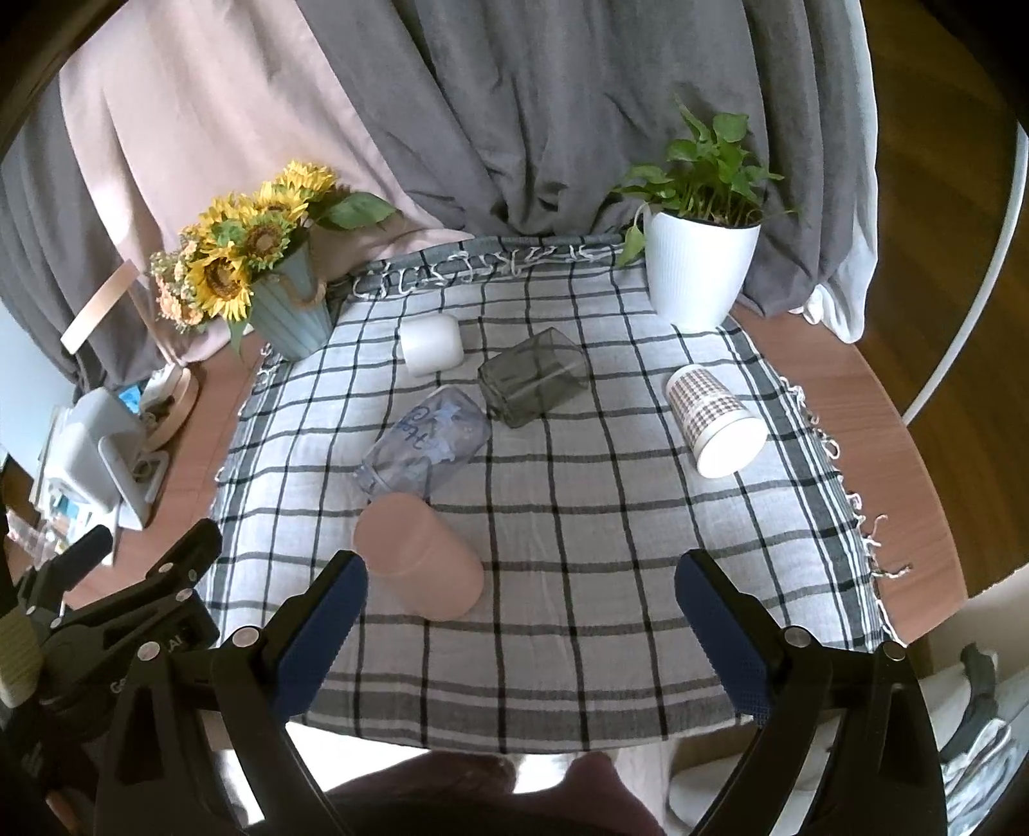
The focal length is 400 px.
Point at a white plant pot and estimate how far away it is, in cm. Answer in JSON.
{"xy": [698, 271], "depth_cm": 37.6}
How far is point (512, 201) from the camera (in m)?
0.49
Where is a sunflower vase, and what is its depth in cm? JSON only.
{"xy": [290, 316], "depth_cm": 45.7}
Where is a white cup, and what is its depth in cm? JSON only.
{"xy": [431, 345], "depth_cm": 41.6}
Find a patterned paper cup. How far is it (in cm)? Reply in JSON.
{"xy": [714, 428], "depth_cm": 29.6}
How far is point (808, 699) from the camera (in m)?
0.05
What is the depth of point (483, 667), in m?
0.27
